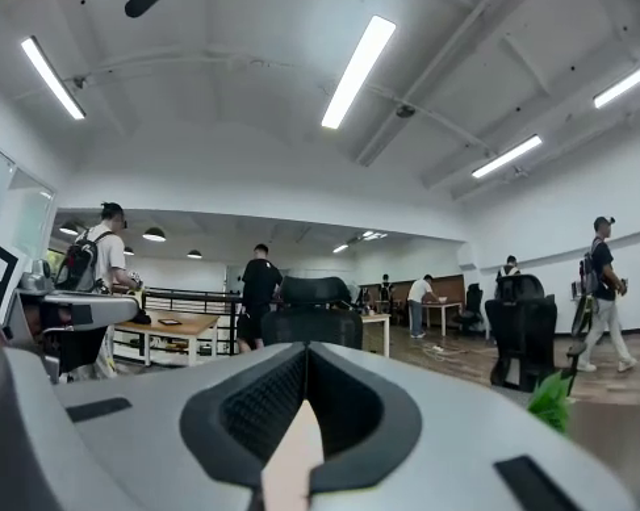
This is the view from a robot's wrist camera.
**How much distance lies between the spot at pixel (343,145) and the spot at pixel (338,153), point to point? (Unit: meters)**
0.17 metres.

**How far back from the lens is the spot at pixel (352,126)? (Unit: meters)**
2.77 metres.

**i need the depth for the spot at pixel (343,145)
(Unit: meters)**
3.19 metres.

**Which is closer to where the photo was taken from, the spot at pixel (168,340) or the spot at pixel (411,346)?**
The spot at pixel (168,340).

